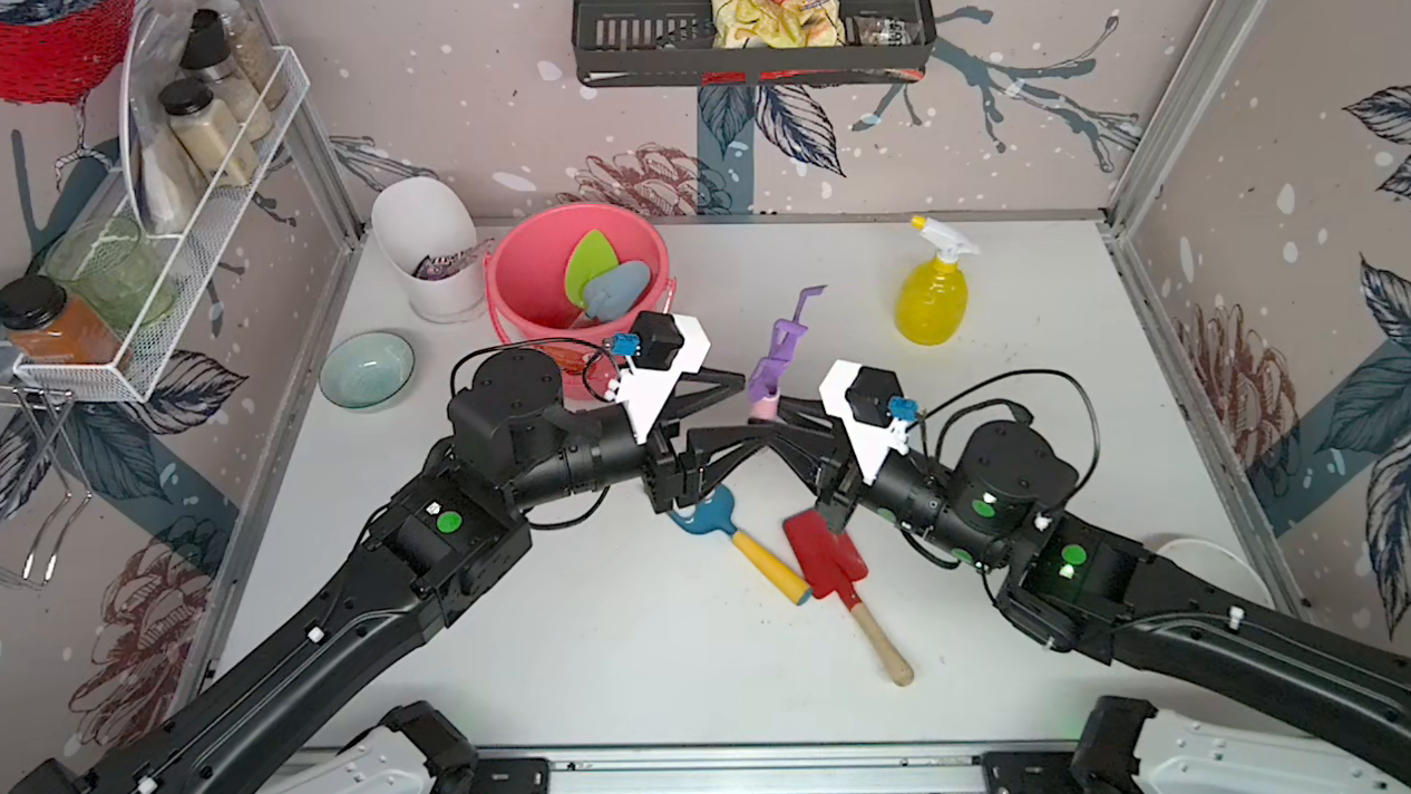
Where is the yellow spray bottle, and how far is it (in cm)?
(934, 293), 102.1 cm
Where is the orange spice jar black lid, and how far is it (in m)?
(40, 319), 0.599 m
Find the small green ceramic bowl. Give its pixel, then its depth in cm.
(357, 368), 102.9 cm
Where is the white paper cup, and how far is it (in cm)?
(425, 228), 105.0 cm
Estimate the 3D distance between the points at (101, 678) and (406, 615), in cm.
51.6
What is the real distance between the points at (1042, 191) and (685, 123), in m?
0.57
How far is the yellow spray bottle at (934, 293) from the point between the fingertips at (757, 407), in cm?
46.8
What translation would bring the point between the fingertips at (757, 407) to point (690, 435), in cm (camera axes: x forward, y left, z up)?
-6.6, 5.2, -1.0
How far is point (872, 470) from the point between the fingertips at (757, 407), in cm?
9.9
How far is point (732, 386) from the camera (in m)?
0.65
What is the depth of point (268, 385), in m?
1.11
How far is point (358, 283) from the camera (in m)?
1.20
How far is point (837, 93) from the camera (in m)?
1.15
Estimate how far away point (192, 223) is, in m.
0.73
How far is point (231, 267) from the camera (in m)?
1.00
